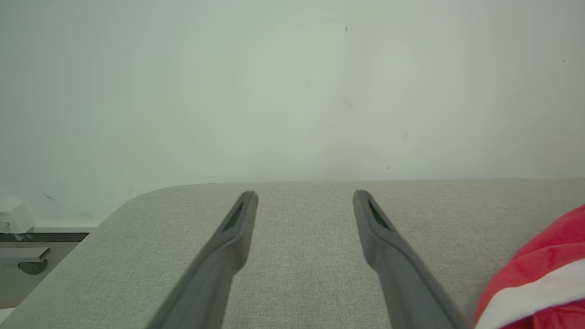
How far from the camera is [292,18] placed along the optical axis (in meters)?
0.51

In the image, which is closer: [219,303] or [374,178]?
[219,303]

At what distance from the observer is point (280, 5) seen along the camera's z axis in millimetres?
496

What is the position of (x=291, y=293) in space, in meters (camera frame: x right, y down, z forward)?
(-0.001, 0.111, 0.208)

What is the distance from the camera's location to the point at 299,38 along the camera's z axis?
0.52 m

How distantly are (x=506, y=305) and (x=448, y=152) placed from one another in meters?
0.58

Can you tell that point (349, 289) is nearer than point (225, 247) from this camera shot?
No

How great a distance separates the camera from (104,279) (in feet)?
0.79

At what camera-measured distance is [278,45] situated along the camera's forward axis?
0.53 m

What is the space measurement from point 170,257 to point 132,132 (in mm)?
479

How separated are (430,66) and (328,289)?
560 mm

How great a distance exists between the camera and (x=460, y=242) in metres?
0.25

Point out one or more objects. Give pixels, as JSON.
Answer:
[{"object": "garment", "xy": [549, 281]}]

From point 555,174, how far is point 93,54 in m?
1.29

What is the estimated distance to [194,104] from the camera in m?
0.58

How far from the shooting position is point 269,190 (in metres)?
0.38

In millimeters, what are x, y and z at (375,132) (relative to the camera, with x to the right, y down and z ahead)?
(213, -81, 620)

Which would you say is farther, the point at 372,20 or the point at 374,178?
the point at 374,178
